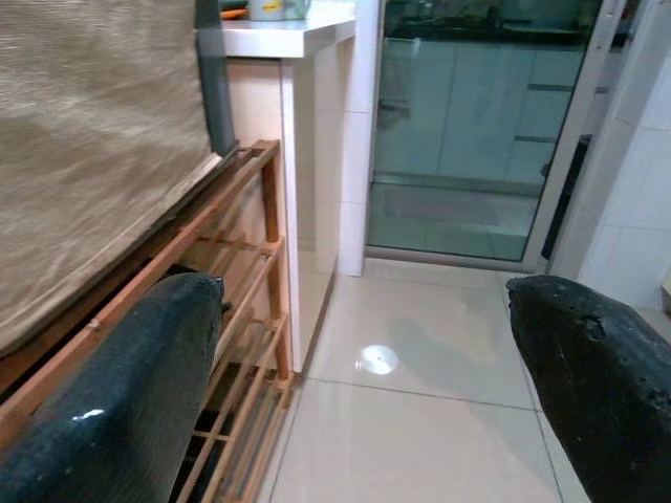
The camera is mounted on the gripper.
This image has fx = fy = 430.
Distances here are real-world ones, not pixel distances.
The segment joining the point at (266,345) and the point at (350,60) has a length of 27.9 in.
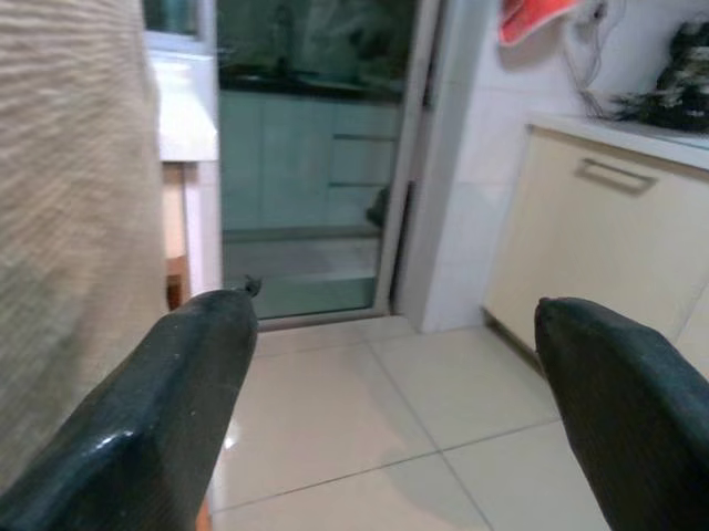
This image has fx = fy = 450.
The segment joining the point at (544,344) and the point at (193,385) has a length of 2.8 in.
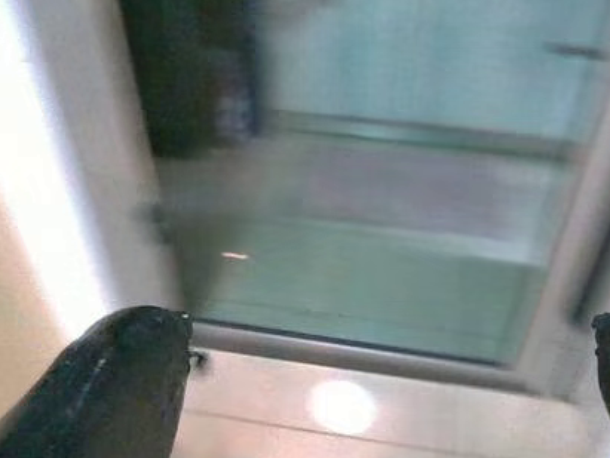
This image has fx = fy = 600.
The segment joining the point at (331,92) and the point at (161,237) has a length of 12.5 in.
